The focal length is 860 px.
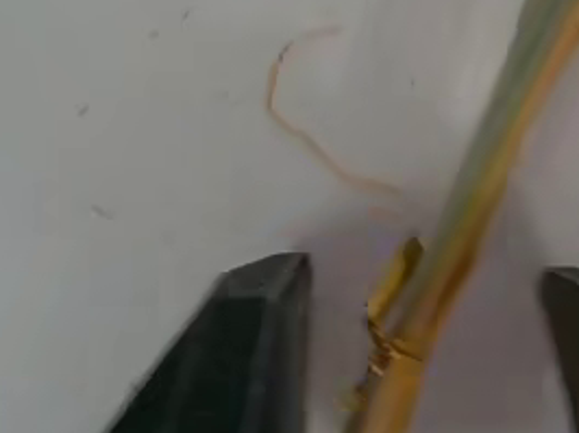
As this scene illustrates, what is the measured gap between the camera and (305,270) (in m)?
0.100

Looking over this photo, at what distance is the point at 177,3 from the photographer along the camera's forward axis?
0.128m

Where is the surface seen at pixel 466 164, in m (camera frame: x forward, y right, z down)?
(0.120, 0.025, -0.007)

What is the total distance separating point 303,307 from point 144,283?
35 mm

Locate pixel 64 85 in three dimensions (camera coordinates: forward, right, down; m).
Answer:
(0.128, -0.033, -0.019)

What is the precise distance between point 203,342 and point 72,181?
2.24 inches

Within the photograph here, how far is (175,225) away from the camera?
124 millimetres

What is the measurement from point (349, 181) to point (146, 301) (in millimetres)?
33

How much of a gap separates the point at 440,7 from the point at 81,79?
0.175 ft

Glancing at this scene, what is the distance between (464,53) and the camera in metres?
0.123

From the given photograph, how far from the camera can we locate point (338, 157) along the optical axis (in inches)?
4.83

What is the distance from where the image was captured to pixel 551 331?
0.095 metres

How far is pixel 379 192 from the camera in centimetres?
12.1

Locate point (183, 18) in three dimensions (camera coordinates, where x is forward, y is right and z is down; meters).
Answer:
(0.127, -0.015, -0.029)

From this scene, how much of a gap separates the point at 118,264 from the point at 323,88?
0.126ft

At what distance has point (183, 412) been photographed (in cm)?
7.0

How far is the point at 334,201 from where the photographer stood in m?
0.122
